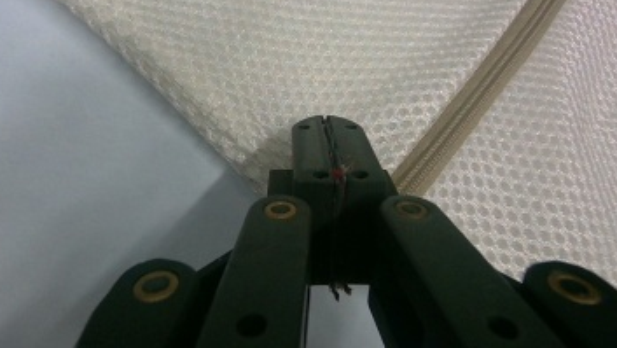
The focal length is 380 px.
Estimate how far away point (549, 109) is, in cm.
13.0
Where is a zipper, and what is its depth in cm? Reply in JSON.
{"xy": [418, 170], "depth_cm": 11.0}
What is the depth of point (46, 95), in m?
0.102
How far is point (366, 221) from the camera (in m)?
0.075
